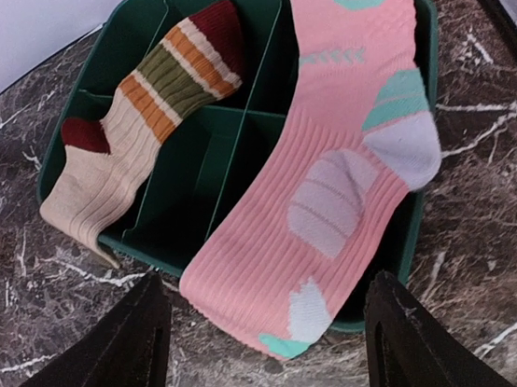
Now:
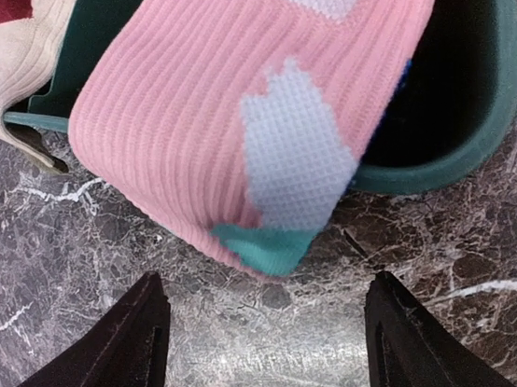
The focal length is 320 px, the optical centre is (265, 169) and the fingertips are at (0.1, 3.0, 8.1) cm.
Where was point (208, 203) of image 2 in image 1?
[264, 325]
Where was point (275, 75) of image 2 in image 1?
[304, 284]
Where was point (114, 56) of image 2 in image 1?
[215, 245]
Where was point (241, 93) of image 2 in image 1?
[289, 290]
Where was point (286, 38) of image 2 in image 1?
[309, 265]
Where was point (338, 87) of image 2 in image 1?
[328, 291]
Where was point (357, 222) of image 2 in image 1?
[329, 332]
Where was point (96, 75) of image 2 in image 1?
[204, 253]
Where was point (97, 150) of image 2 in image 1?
[203, 295]
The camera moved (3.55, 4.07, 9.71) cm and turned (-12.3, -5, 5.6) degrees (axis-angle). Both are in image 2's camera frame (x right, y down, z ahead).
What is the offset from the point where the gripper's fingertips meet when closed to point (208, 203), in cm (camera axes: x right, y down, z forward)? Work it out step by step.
In image 1: (264, 325)
Lens distortion: large, but it has little effect on this depth
With the camera's turn undone = (264, 325) rotated by (12.3, 5, -5.6) degrees = (302, 246)
Shift in x = 302 - 208 = 94 px
Pixels from centre = 302 - 265 = 37 px
Depth = (focal length × move right - pixels from centre × move ahead) / shift = (320 × 3.55 - 37 × 9.71) / 94 = (1136 - 359.27) / 94 = 776.73 / 94 = 8.3 cm
Right of the camera = (x - centre x) × depth / focal length = (208 - 265) × 8.3 / 320 = -1.5 cm
Down from the camera = (y - centre y) × depth / focal length = (203 - 169) × 8.3 / 320 = 0.9 cm
Offset = (right, down, depth) - fingertips = (-1.5, 0.9, 8.3) - (0.1, 3.0, 8.1) = (-1.6, -2.1, 0.2) cm
Between the fingers? maybe
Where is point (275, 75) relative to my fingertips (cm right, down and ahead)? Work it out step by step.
In image 1: (304, 284)
Lens distortion: too large to triangulate
Depth by eye ≈ 6.6 cm
Right of the camera = (x - centre x) × depth / focal length = (275 - 265) × 6.6 / 320 = 0.2 cm
Down from the camera = (y - centre y) × depth / focal length = (75 - 169) × 6.6 / 320 = -1.9 cm
Offset = (right, down, depth) - fingertips = (0.2, -1.9, 6.6) - (0.1, 3.0, 8.1) = (0.1, -4.9, -1.5) cm
Between the fingers? no
